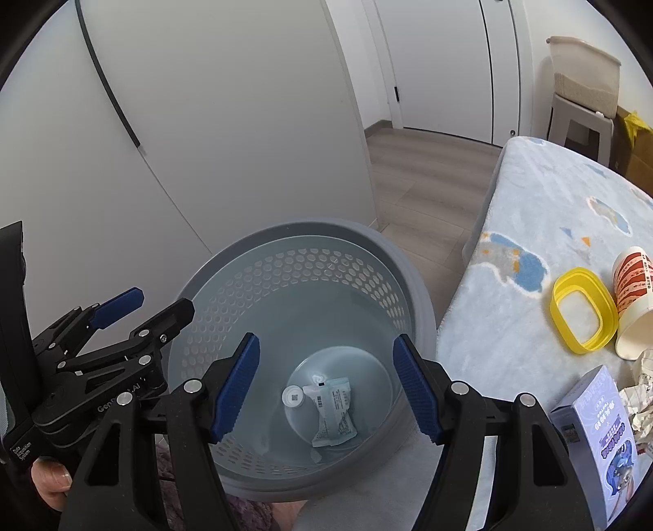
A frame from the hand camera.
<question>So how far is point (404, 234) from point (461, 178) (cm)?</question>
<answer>47.3 cm.</answer>
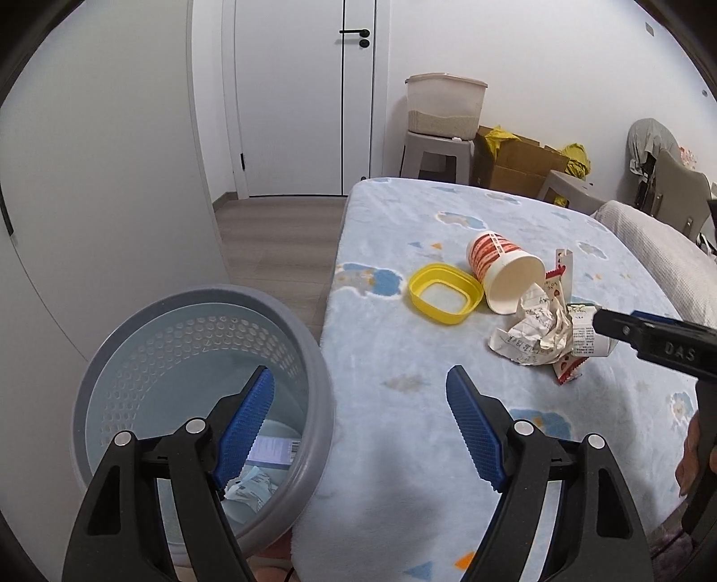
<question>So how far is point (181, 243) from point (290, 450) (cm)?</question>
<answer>52.9 cm.</answer>
